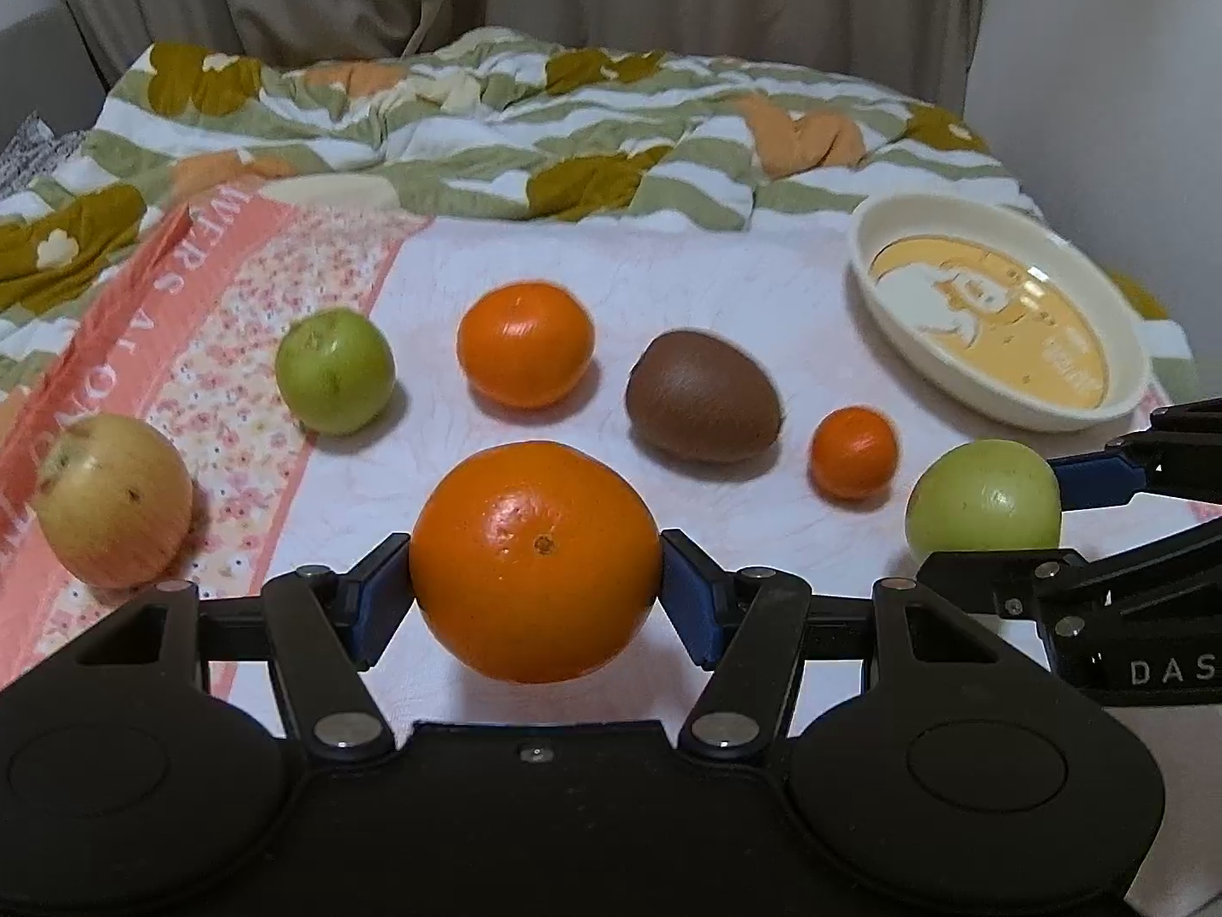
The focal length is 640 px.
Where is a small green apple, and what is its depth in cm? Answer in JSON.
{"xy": [336, 369], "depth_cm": 24.9}
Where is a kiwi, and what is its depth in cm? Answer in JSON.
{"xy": [702, 395], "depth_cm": 23.4}
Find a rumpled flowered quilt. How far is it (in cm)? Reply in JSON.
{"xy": [537, 146], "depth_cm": 86.7}
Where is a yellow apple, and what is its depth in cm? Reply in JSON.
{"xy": [113, 498], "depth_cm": 19.7}
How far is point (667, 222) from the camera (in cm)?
62.7
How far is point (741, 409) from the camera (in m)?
0.233
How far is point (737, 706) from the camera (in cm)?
6.7
